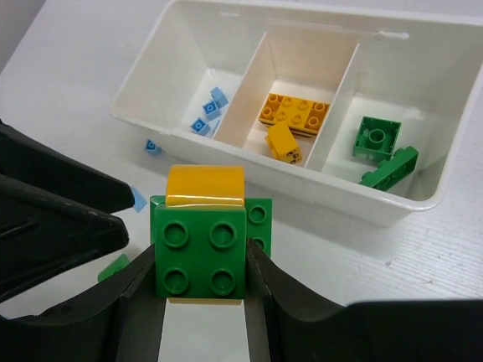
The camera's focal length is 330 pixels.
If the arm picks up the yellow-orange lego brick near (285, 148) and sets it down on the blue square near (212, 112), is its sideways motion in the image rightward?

no

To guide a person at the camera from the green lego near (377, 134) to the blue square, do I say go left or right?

left

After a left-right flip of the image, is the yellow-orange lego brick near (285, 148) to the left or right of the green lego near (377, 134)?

right

